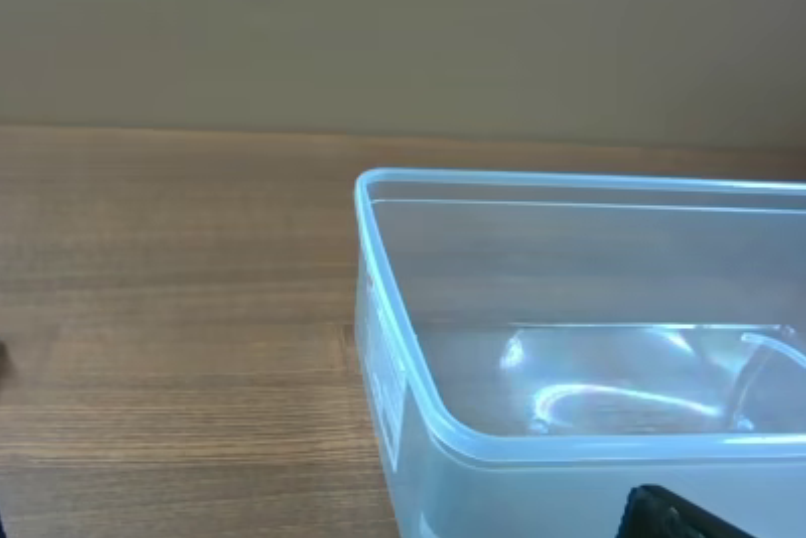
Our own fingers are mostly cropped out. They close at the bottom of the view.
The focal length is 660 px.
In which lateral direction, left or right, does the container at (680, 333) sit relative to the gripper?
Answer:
Right
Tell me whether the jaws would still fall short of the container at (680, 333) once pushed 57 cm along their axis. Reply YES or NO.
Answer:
NO
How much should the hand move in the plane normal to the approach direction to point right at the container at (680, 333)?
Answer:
Right: 22.5 cm, down: 13.2 cm
